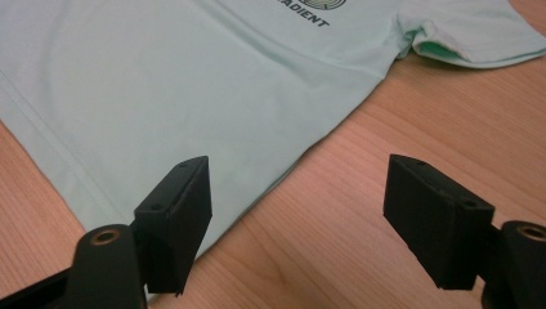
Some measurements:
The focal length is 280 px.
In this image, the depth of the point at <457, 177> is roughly 172 mm.
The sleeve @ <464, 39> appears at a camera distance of 230 mm.
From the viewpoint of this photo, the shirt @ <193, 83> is 200 mm away.
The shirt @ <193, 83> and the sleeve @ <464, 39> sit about 222 mm from each other.
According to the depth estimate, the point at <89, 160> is 170 mm from the camera.
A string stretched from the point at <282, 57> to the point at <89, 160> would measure 149 mm.
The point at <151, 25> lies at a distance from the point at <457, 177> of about 253 mm.
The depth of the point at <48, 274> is 142 mm.
